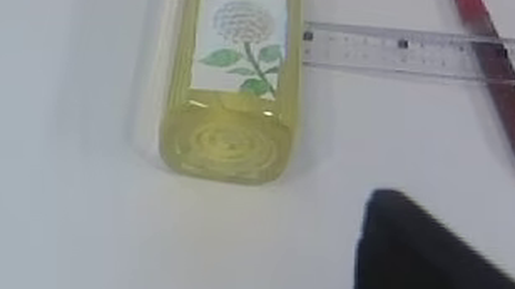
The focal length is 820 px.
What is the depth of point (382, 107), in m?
0.432
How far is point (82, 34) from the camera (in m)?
0.450
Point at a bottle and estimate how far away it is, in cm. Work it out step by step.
Pixel: (231, 112)
Edges: (182, 0), (299, 20)
Apparent size = √((299 − 182)² + (20 − 0)²) = 119 px
Physical size ≈ 5.6 cm
Depth = focal length × physical size / apparent size = 820 × 5.6 / 119 = 38.6 cm
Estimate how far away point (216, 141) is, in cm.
36.9
